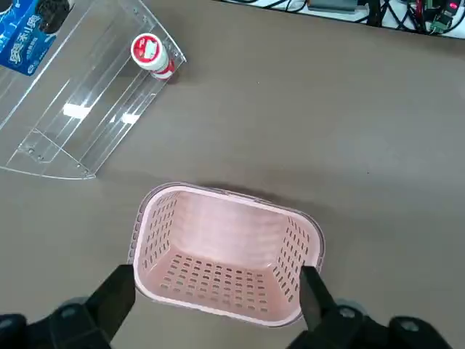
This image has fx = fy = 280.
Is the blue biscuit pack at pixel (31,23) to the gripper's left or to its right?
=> Left
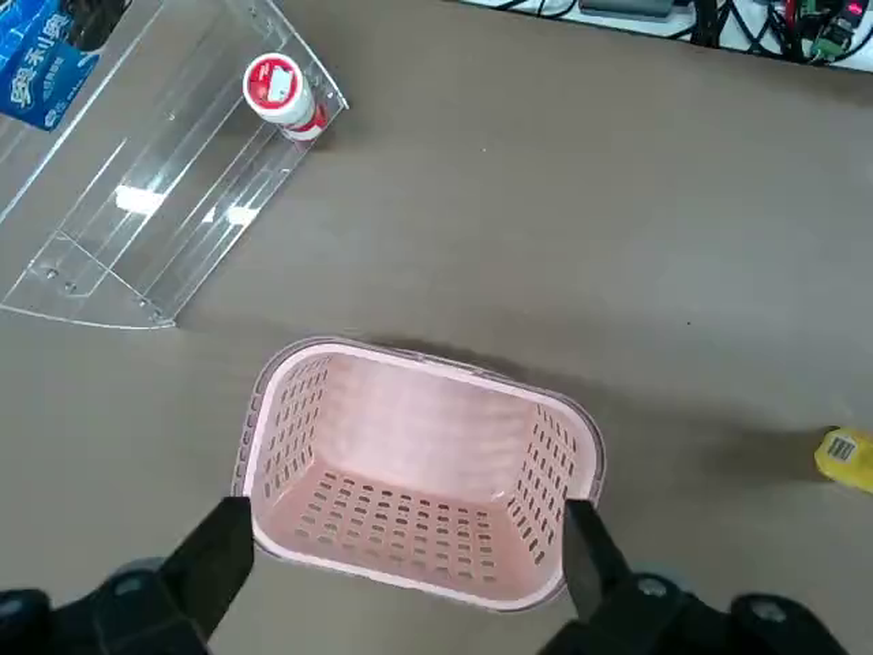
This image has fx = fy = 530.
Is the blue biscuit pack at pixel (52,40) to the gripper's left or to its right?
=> Left
